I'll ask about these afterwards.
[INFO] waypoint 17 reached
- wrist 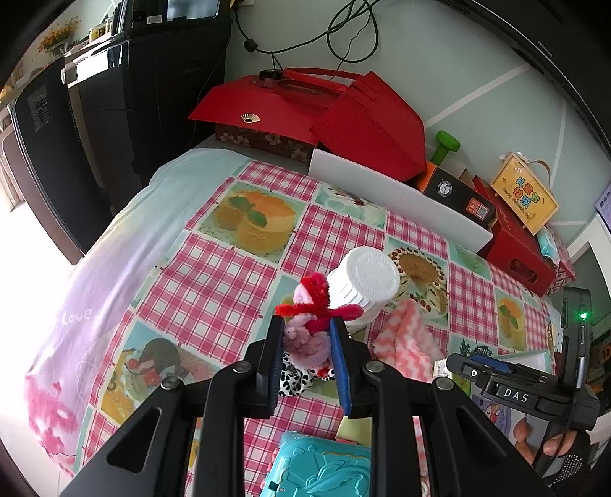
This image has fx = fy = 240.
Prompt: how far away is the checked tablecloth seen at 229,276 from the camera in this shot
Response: Around 25.8 cm

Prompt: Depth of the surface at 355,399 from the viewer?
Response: Around 6.5 cm

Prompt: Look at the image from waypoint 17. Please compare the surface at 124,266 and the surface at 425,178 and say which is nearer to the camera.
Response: The surface at 124,266

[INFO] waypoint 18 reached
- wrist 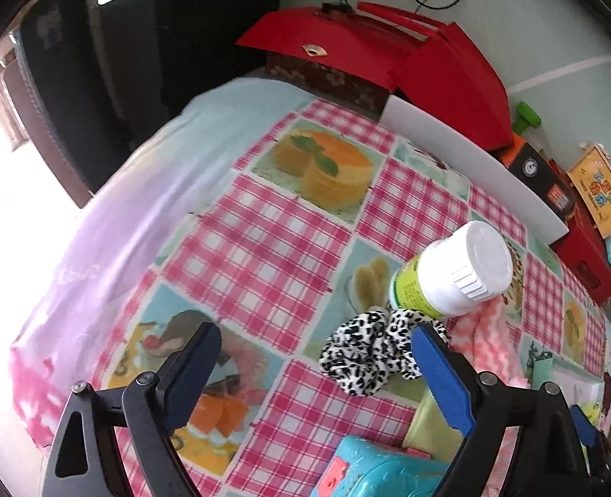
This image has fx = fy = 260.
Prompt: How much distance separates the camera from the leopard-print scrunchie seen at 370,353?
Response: Around 17.9 cm

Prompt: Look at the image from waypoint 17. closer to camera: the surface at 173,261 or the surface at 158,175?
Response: The surface at 173,261

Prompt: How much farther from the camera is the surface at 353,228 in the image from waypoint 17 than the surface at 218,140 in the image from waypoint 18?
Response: 7.4 cm

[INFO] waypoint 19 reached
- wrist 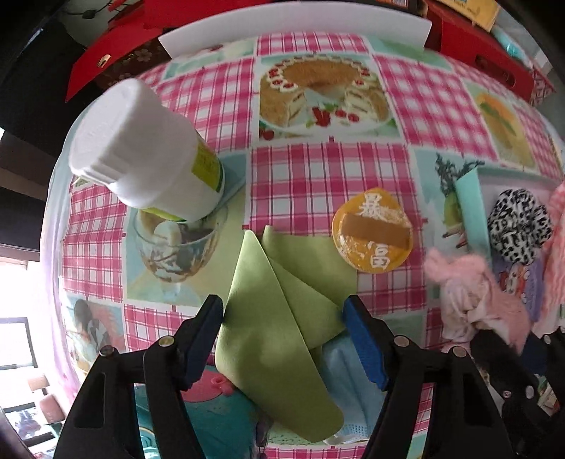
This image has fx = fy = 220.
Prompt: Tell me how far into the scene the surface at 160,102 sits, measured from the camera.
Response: Around 7.0 cm

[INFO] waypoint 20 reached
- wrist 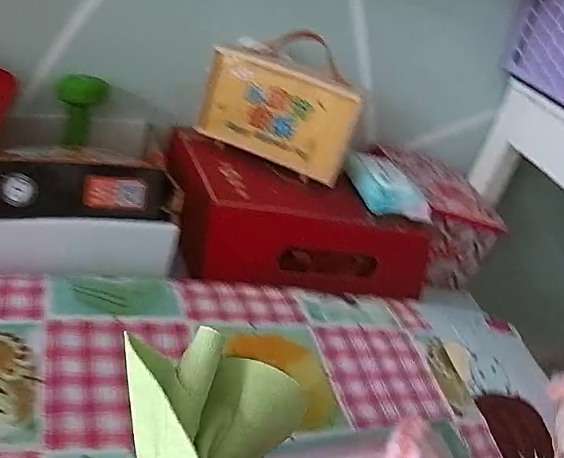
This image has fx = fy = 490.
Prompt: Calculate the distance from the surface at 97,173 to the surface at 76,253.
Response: Around 8.1 cm

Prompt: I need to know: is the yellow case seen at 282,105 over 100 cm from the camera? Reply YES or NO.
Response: NO

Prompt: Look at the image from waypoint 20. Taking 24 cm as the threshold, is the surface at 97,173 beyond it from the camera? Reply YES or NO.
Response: YES

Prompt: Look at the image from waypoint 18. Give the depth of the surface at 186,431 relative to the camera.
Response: Around 14.1 cm

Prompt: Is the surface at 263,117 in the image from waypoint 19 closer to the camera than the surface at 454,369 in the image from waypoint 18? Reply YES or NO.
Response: NO

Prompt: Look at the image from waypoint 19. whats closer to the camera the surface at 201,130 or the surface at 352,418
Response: The surface at 352,418

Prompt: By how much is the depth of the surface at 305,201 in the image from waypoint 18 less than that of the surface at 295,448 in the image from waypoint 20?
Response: 7.4 cm

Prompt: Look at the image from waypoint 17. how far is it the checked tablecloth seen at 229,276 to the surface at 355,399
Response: Around 22.0 cm

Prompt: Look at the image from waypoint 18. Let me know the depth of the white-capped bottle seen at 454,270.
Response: Around 13.5 cm

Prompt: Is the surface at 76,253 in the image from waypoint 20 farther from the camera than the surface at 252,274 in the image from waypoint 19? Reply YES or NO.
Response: YES

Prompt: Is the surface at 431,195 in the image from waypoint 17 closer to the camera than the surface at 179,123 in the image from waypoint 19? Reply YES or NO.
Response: NO

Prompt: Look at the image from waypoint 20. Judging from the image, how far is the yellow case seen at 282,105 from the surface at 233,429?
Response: Around 56.3 cm

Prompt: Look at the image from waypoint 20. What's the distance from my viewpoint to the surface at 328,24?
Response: Around 73.2 cm

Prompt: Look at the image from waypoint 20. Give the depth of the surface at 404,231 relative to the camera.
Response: Around 65.8 cm

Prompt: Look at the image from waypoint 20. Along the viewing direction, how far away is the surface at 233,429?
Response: Around 11.7 cm

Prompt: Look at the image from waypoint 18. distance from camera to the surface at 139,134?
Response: Around 53.3 cm

